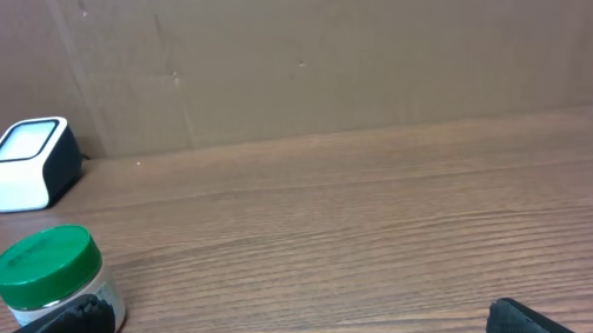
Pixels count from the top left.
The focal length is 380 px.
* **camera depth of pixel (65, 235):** 295 mm
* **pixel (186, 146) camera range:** 638 mm
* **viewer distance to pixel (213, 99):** 602 mm
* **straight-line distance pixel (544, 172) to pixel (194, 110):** 494 mm
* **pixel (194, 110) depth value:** 610 mm
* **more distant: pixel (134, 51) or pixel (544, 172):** pixel (134, 51)
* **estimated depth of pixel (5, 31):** 555 mm
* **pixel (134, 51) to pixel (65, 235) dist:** 357 mm
